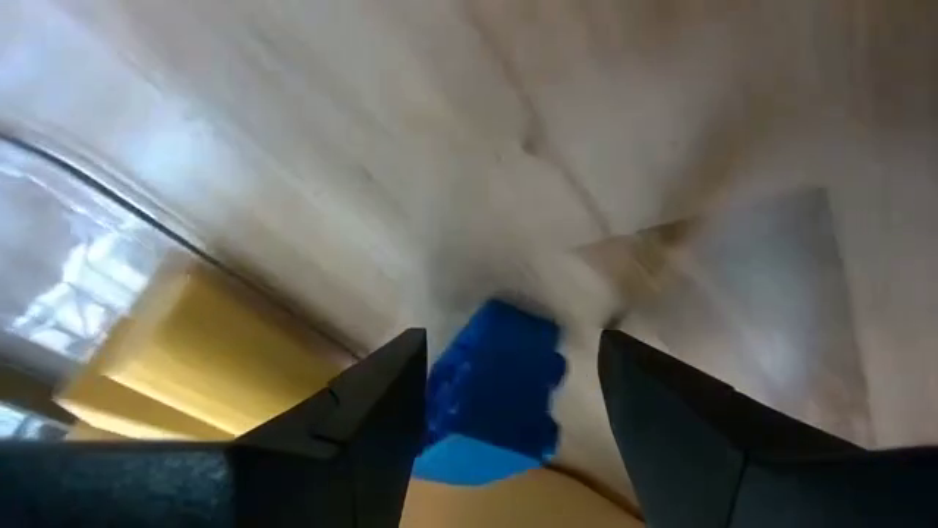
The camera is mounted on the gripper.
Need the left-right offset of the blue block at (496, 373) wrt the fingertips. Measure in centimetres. left: 0.5 centimeters
